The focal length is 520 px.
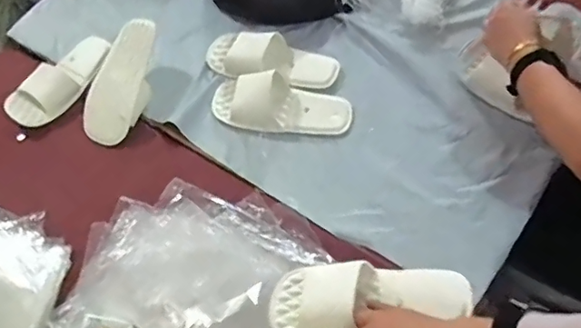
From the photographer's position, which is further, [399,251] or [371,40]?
[371,40]

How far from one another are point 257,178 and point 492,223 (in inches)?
13.97

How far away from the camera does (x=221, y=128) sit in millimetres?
847

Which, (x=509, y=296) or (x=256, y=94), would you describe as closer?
(x=256, y=94)

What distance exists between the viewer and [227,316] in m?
0.65

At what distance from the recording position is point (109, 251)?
68.4cm

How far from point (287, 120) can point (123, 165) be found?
27.1cm

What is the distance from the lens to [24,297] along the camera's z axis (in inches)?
25.39

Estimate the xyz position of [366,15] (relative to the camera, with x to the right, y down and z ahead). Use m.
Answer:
(0.133, -0.262, 0.940)

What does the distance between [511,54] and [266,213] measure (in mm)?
431

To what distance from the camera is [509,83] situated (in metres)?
0.79

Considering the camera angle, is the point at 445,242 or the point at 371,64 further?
the point at 371,64

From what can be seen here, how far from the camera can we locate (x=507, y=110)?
2.722 feet

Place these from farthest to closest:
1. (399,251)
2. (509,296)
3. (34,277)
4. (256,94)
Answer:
(509,296) > (256,94) > (399,251) > (34,277)

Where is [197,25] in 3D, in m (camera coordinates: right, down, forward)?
(-0.170, -0.250, 0.942)

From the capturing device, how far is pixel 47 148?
0.82 metres

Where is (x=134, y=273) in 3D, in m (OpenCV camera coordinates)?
(-0.209, 0.146, 0.678)

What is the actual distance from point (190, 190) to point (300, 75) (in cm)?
28.2

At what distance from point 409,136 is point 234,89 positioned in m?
0.29

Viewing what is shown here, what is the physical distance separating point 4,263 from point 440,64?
71.9 centimetres

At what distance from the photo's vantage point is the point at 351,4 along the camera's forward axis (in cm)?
93.9

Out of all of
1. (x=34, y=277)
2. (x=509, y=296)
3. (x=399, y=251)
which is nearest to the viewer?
(x=34, y=277)

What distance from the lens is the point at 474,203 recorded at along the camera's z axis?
778 millimetres
